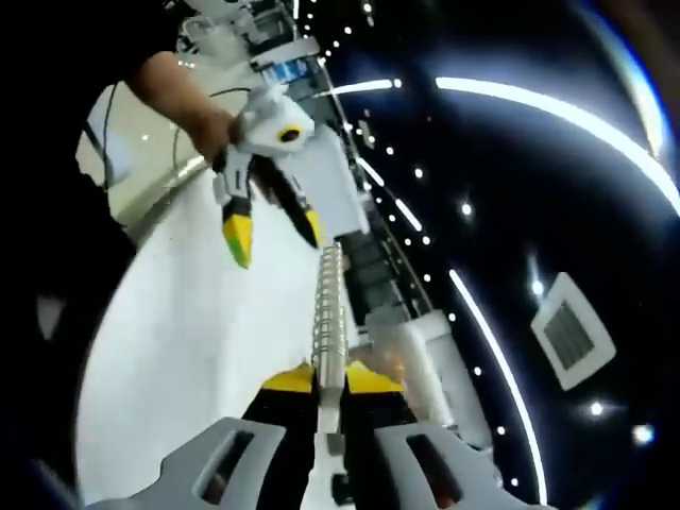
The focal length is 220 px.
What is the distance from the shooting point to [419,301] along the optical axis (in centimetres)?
537.8

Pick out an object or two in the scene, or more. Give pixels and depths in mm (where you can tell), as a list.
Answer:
- organiser (426, 368): 368 mm
- white desk (192, 351): 175 mm
- silvery ribbed pen (332, 308)

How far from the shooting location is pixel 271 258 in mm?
467

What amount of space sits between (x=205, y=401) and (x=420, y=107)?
4.260 metres

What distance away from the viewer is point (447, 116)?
8.076 ft

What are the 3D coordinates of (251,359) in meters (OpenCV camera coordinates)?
(-0.109, 0.127, 0.264)

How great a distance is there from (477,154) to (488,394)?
4442 millimetres

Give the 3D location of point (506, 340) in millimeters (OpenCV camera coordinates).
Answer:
(2745, 1234, 2644)

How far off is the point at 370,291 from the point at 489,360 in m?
3.473

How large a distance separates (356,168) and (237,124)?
23.026ft

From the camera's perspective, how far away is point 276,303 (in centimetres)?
41.2

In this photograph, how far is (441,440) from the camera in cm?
4.4

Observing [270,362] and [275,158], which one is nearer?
[275,158]

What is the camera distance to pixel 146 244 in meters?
0.156

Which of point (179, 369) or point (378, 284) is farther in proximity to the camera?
point (378, 284)

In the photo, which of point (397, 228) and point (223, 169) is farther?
point (397, 228)

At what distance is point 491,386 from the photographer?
3162 millimetres

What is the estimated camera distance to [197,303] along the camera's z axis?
206 mm
